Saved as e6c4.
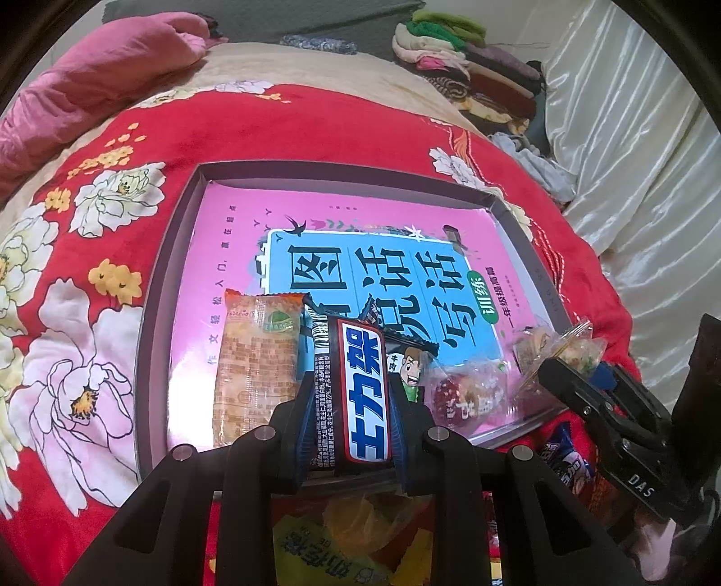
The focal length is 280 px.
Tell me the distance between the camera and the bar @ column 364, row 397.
10cm
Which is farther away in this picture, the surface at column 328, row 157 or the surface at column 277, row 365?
the surface at column 328, row 157
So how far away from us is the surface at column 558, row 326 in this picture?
20cm
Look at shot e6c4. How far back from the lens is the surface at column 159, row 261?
13cm
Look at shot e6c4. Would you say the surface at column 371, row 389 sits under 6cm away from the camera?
nope
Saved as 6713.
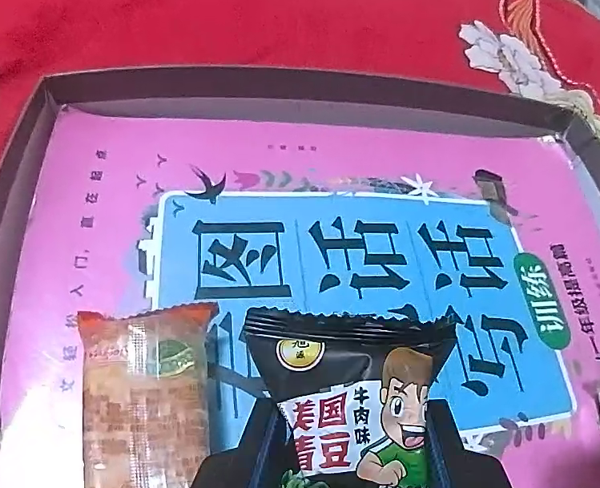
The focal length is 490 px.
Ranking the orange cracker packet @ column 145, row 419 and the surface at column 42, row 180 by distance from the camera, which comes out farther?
the surface at column 42, row 180
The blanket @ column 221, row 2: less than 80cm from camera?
yep
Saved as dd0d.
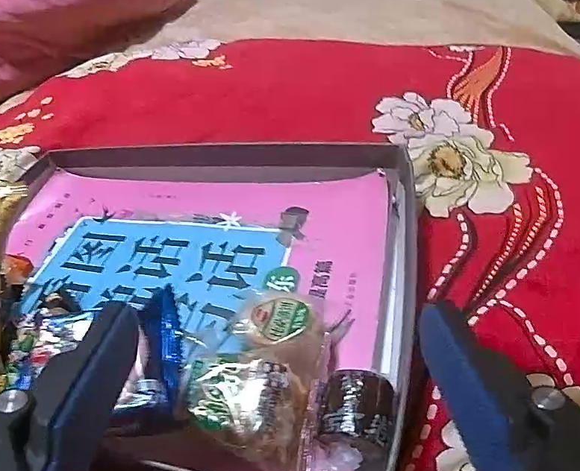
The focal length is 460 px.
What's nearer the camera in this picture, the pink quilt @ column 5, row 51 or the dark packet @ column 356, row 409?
the dark packet
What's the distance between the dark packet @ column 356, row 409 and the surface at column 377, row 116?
30cm
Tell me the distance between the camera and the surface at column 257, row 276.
26cm
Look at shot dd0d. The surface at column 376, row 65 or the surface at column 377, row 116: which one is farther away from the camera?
the surface at column 376, row 65
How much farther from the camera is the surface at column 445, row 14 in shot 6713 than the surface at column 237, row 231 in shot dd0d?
9cm
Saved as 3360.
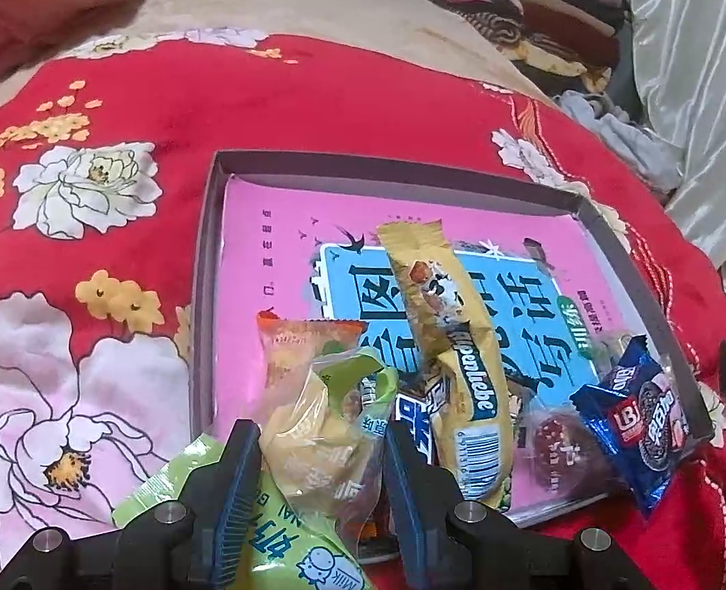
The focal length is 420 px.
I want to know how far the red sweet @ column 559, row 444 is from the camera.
17cm
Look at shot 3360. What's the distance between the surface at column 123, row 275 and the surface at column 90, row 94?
26cm
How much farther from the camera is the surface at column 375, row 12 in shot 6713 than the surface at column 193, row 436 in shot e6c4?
24cm
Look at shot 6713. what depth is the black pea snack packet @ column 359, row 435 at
10cm
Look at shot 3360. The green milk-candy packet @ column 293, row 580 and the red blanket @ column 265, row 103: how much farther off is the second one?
26cm
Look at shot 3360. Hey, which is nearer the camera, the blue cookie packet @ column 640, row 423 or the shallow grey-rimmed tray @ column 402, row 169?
the blue cookie packet
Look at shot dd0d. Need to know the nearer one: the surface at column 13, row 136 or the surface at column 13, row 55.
the surface at column 13, row 136
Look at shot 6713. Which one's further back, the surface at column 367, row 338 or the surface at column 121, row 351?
the surface at column 121, row 351
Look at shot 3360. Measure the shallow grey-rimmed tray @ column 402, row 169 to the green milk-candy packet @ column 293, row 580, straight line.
25cm
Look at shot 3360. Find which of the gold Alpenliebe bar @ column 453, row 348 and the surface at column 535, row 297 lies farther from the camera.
the surface at column 535, row 297
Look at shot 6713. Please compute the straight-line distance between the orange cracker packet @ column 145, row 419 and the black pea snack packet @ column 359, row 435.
7cm
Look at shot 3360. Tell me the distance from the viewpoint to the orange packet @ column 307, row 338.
17cm
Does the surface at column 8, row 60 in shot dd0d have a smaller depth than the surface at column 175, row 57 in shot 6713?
nope
